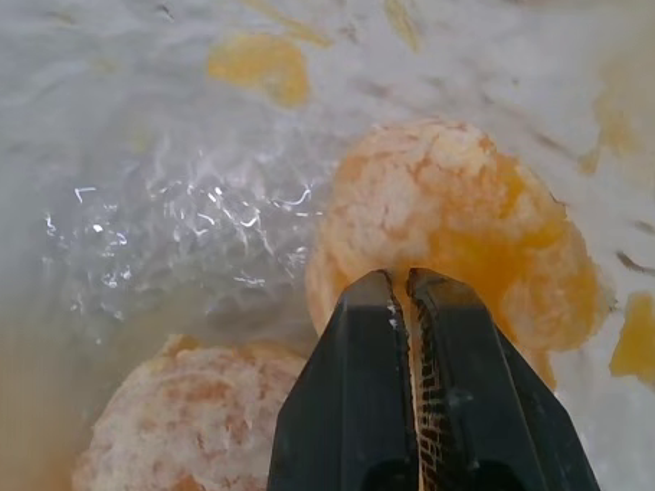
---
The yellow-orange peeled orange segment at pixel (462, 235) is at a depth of 0.10 m.
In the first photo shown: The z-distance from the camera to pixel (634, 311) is 0.12 m.
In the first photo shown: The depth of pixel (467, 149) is 0.11 m.
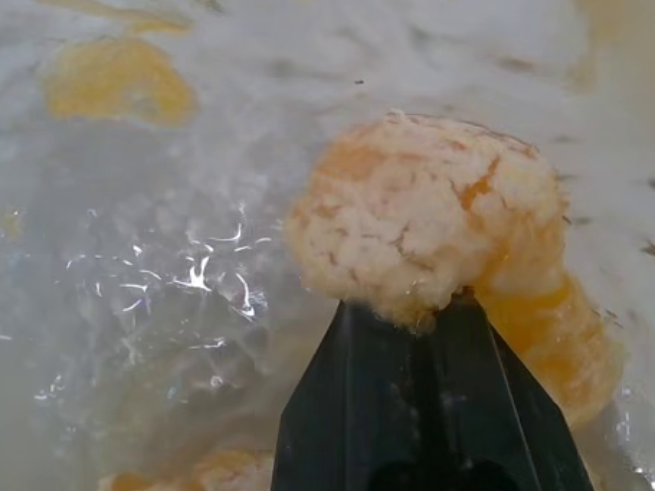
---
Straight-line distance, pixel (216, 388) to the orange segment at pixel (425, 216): 0.06 m.
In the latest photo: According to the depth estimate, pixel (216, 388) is 0.11 m from the camera.
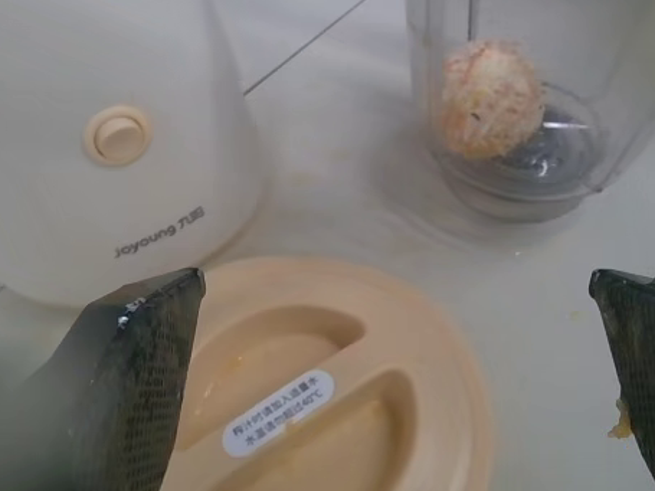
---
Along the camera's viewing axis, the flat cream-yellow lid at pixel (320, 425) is 0.17 m out.
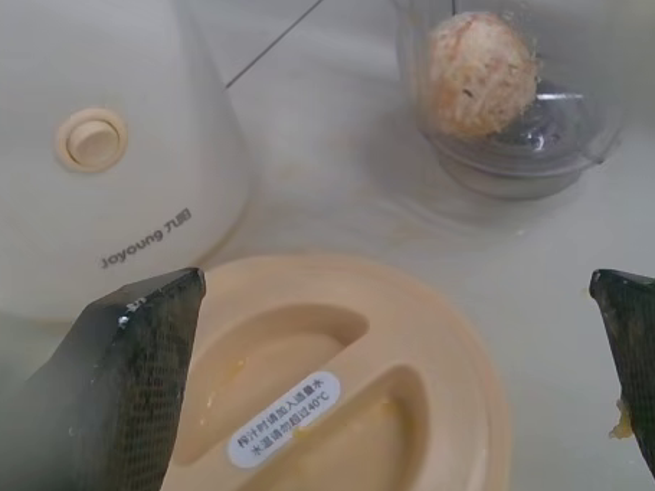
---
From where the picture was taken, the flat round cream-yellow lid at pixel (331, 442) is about 0.17 m away.
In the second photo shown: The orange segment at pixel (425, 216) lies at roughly 0.07 m from the camera.
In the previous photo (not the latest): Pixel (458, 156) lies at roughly 0.25 m from the camera.
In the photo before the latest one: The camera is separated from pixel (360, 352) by 0.19 m.
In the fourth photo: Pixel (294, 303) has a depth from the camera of 0.20 m.
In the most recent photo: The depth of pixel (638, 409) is 0.08 m.
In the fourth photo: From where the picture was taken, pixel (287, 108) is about 0.30 m away.
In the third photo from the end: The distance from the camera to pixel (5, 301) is 0.12 m.
